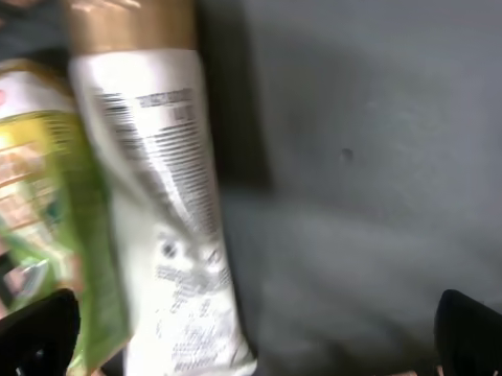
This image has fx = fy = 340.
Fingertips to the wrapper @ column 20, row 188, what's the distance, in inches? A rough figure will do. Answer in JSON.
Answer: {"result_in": 4}
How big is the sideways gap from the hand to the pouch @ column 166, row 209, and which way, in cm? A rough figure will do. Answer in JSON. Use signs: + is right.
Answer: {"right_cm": -3}
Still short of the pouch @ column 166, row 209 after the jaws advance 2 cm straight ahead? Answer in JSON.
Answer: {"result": true}
